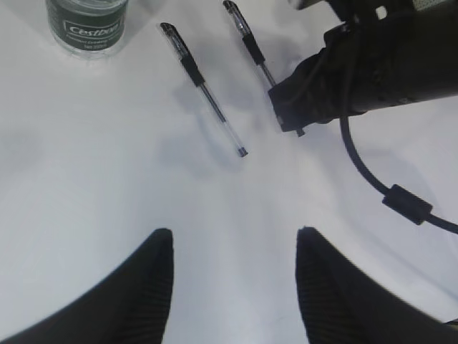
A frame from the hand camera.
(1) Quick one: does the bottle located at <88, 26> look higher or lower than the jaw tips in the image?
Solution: The bottle located at <88, 26> is higher in the image.
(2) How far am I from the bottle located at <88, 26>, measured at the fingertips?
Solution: The bottle located at <88, 26> is located 21.3cm from the end effector's fingertips.
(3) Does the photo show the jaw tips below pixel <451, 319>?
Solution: No.
